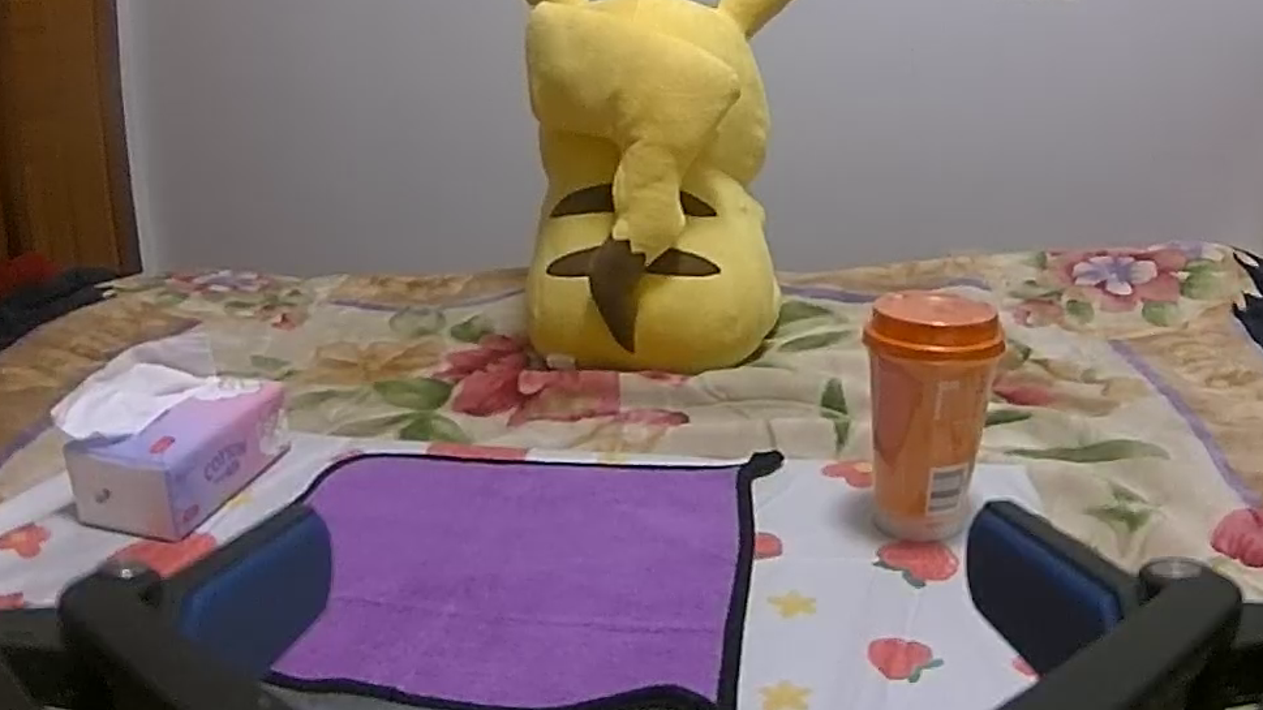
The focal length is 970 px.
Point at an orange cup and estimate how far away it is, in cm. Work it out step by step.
Pixel: (935, 344)
Edges: (872, 416), (986, 416)
Size in pixels = 986 − 872 = 114 px
Actual size ≈ 6.5 cm
Distance = focal length × actual size ÷ size in pixels = 970 × 6.5 ÷ 114 = 55.3 cm
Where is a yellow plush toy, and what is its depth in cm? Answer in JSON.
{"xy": [652, 262], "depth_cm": 85.1}
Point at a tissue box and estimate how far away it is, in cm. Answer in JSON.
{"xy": [160, 480], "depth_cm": 52.4}
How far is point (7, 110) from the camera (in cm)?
97.6
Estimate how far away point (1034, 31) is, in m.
1.730
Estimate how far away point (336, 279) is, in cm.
120.7
